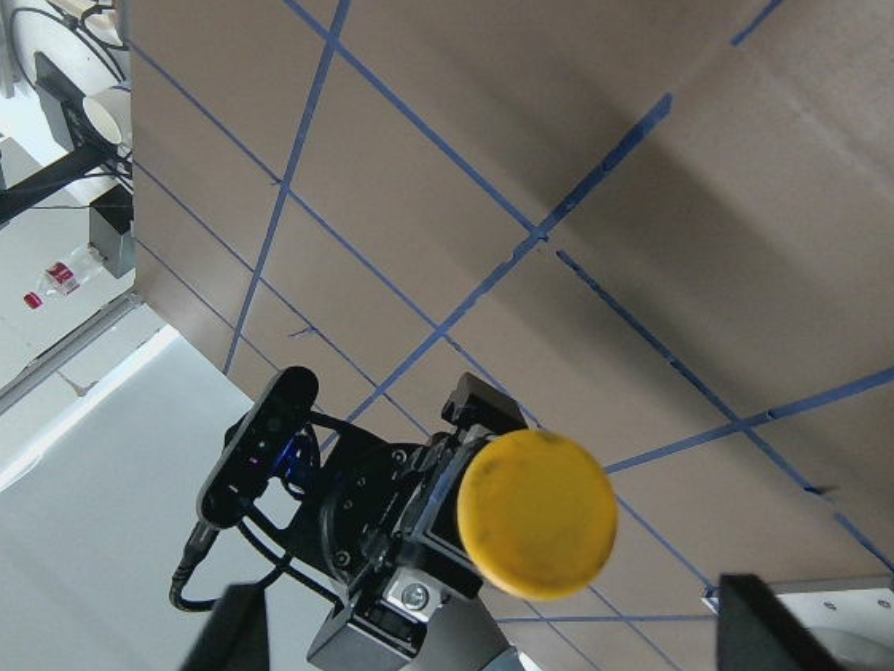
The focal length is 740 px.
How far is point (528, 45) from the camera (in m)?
0.510
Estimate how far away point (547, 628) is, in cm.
131.7
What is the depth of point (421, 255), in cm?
76.3
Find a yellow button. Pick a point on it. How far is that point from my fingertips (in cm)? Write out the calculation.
Where the fingertips would meet: at (488, 595), depth ≈ 16.0 cm
Yellow button: at (537, 507), depth ≈ 17.9 cm
Ahead = object depth − fingertip depth = 17.9 − 16.0 = 1.9 cm
Right of the fingertips ≈ 1.3 cm
Down from the fingertips ≈ -1.4 cm
Straight-line distance = √(ahead² + right² + down²) = √(1.9² + 1.3² + (-1.4)²) = 2.7 cm
